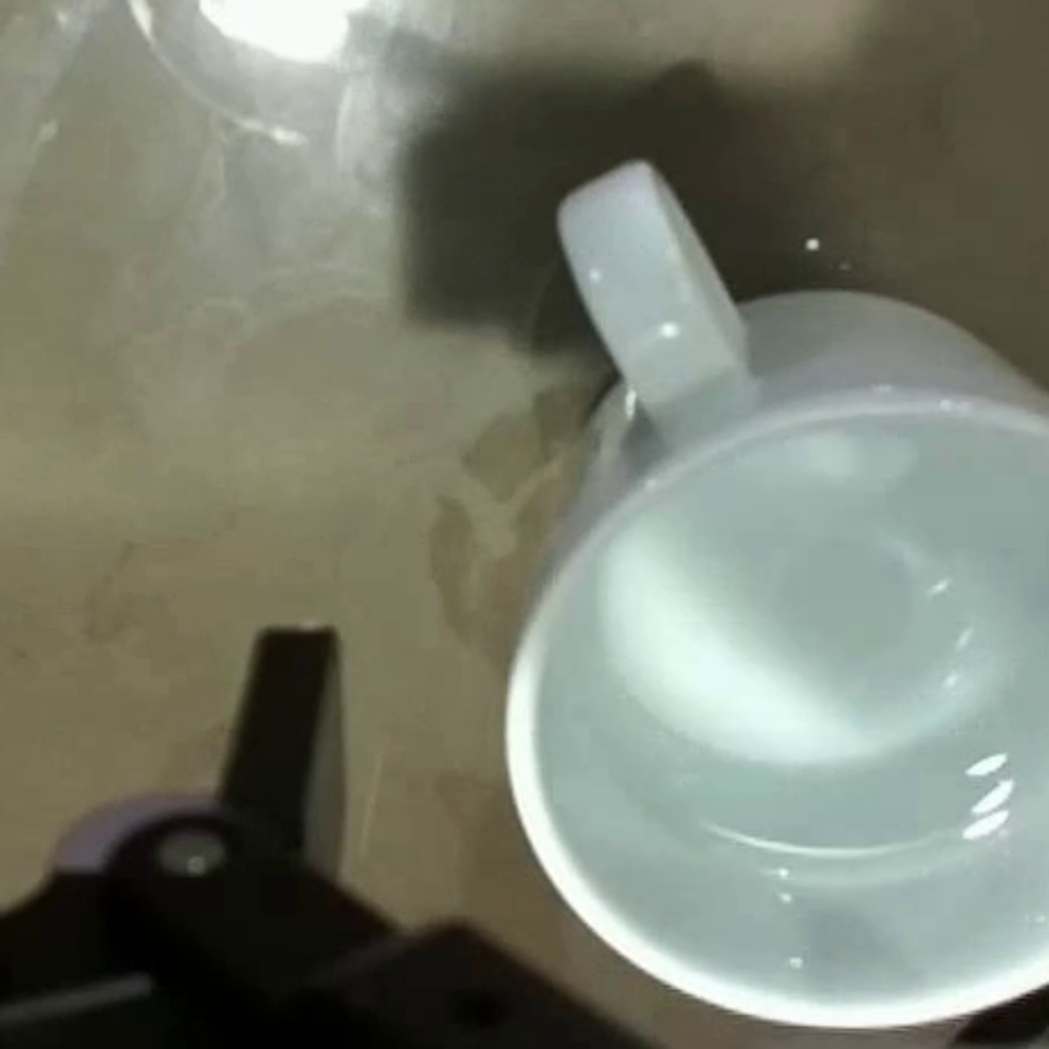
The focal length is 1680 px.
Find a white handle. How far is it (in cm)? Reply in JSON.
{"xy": [647, 282], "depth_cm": 19.9}
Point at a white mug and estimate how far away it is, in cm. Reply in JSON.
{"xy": [881, 675], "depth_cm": 22.3}
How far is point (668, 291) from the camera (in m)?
0.20
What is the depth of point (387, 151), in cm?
25.0
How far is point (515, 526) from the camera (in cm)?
27.4
